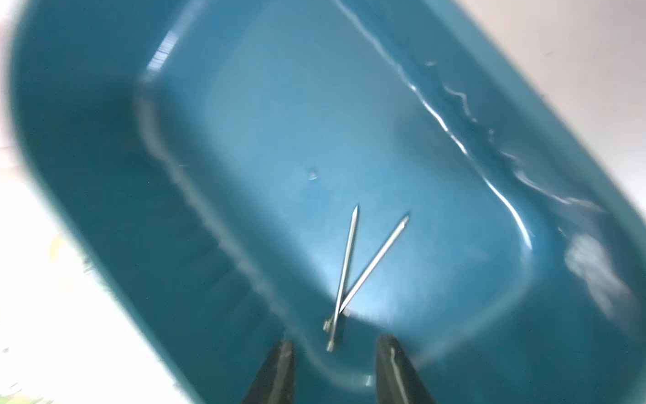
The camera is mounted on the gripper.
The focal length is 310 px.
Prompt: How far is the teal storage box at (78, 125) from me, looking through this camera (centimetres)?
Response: 15.7 centimetres

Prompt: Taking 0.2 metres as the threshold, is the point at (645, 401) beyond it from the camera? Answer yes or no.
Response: no

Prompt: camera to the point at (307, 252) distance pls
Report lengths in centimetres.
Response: 17.8 centimetres

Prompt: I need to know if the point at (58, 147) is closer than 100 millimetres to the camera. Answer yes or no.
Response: no

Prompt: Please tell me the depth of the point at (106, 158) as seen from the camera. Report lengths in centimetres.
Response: 16.5 centimetres

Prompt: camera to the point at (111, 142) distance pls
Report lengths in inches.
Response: 6.7 inches

